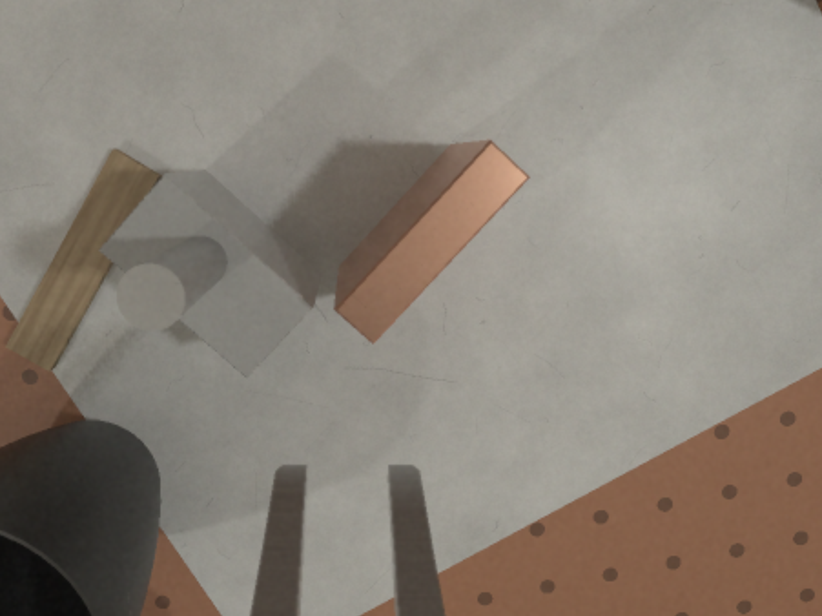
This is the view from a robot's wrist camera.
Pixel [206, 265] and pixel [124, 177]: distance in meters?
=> 0.102
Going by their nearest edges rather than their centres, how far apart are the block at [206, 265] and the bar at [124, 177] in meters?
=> 0.007
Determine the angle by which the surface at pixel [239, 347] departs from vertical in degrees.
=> 90
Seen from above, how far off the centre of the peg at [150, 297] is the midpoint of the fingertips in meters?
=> 0.053
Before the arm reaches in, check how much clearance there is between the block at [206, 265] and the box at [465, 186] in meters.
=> 0.008
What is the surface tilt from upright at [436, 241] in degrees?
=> 90
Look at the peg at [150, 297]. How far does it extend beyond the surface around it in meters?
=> 0.058
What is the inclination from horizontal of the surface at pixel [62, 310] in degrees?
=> 0
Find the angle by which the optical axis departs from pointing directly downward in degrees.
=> 13
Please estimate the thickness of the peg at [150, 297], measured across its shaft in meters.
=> 0.016
